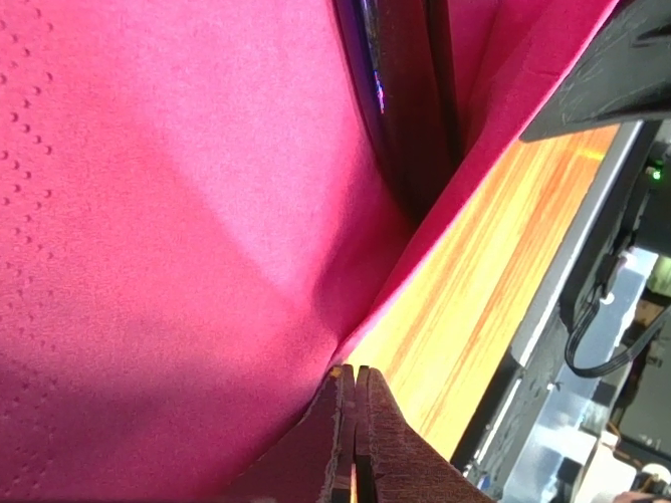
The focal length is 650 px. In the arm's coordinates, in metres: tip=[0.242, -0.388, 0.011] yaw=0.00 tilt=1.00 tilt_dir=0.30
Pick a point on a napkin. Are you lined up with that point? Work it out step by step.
Napkin: at (8, 157)
Where the gripper would land if lowered straight down: (342, 375)
Error right in the picture ≈ -0.060 m
Error up in the picture ≈ 0.077 m
Picture right, in the arm's axes = (cos(yaw), sin(yaw)) = (cos(0.00), sin(0.00)) = (1.000, 0.000)
Picture up, in the arm's axes = (-sin(yaw), cos(yaw)) = (0.000, 1.000)
Move = error right × picture right + error up × picture up = -0.060 × (1.000, 0.000) + 0.077 × (0.000, 1.000) = (-0.060, 0.077) m
Goal = tip + move = (0.242, -0.388) + (-0.060, 0.077) = (0.182, -0.311) m
Length of the move = √((-0.060)² + 0.077²) = 0.098 m
Lined up (within 0.02 m)? 0.098 ≥ 0.02, so no
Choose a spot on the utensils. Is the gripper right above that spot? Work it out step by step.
Utensils: at (393, 66)
Where the gripper would land if lowered straight down: (342, 375)
Error right in the picture ≈ 0.010 m
Error up in the picture ≈ 0.069 m
Picture right, in the arm's axes = (cos(yaw), sin(yaw)) = (cos(0.00), sin(0.00)) = (1.000, 0.000)
Picture up, in the arm's axes = (-sin(yaw), cos(yaw)) = (0.000, 1.000)
Move = error right × picture right + error up × picture up = 0.010 × (1.000, 0.000) + 0.069 × (0.000, 1.000) = (0.010, 0.069) m
Goal = tip + move = (0.242, -0.388) + (0.010, 0.069) = (0.252, -0.319) m
Length of the move = √(0.010² + 0.069²) = 0.070 m
Lined up (within 0.02 m)? 0.070 ≥ 0.02, so no
